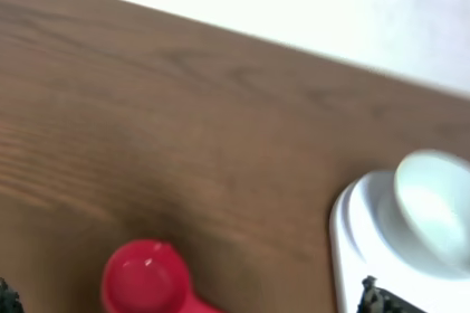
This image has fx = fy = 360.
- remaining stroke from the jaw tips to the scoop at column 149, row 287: 0.15 metres
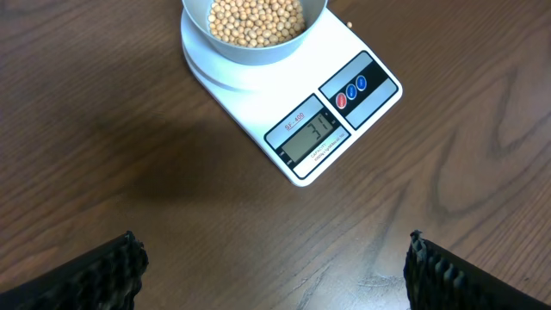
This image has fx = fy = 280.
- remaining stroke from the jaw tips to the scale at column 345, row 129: 0.18 metres
